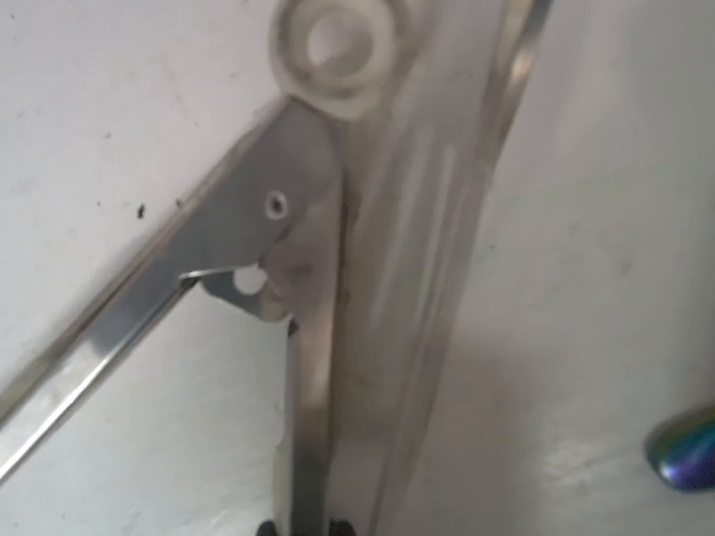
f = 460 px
distance from camera to the spot at [663, 358] in cm? A rough figure will do.
about 9cm
I'd like to know the distance between the spot at [643, 250] and the spot at [714, 230]. Measure in cm. A rough figure will do.
about 1cm
Tell me the distance from the viewpoint to the spot at [643, 250]. Measure in cm. A rough figure will do.
about 9cm
Give the depth of the spot at [221, 433] relative to the camera. Measure in cm. A rough figure will do.
about 10cm
